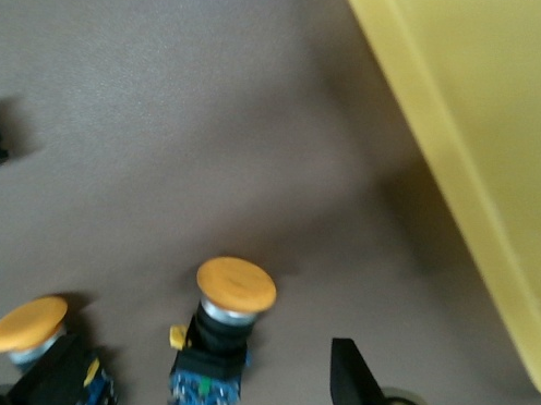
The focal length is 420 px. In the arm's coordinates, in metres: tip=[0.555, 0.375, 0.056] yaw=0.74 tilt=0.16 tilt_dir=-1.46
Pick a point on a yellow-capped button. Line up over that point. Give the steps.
Yellow-capped button: at (24, 329)
Going straight down, the gripper lands at: (221, 306)
Gap right in the image ≈ -0.098 m
Gap up in the image ≈ -0.015 m
Image right, in the arm's axes = (cos(yaw), sin(yaw)) = (cos(0.74), sin(0.74)) = (0.738, 0.674)
Image up, in the arm's axes = (-sin(yaw), cos(yaw)) = (-0.674, 0.738)
Move = gap right × image right + gap up × image up = -0.098 × (0.738, 0.674) + (-0.015) × (-0.674, 0.738) = (-0.062, -0.077) m
New position = tip + move = (0.555, 0.375) + (-0.062, -0.077) = (0.493, 0.298) m
Distance to move = √((-0.062)² + (-0.077)²) = 0.099 m
Already lined up (within 0.02 m)? 0.099 ≥ 0.02, so no
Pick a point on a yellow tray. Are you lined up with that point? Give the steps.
Yellow tray: at (472, 17)
Going straight down, the gripper lands at: (221, 306)
Gap right in the image ≈ 0.108 m
Gap up in the image ≈ 0.127 m
Image right, in the arm's axes = (cos(yaw), sin(yaw)) = (cos(0.74), sin(0.74)) = (0.738, 0.674)
Image up, in the arm's axes = (-sin(yaw), cos(yaw)) = (-0.674, 0.738)
Move = gap right × image right + gap up × image up = 0.108 × (0.738, 0.674) + 0.127 × (-0.674, 0.738) = (-0.006, 0.167) m
New position = tip + move = (0.555, 0.375) + (-0.006, 0.167) = (0.549, 0.542) m
Distance to move = √((-0.006)² + 0.167²) = 0.167 m
Lined up (within 0.02 m)? 0.167 ≥ 0.02, so no
